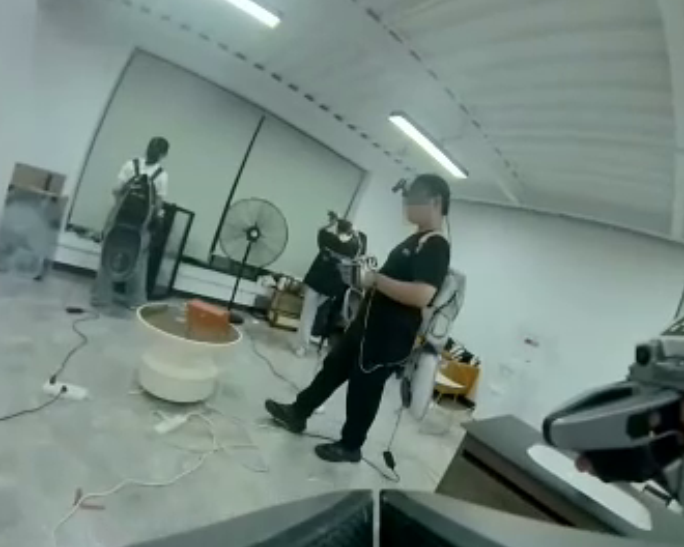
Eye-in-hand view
Which one's further back, the tub at pixel (183,353) or the spot at pixel (529,119)?
the spot at pixel (529,119)
closest to cam between the spot at pixel (535,434) and the spot at pixel (554,137)?
the spot at pixel (535,434)
Camera-to-spot at pixel (479,266) range?
about 412 cm
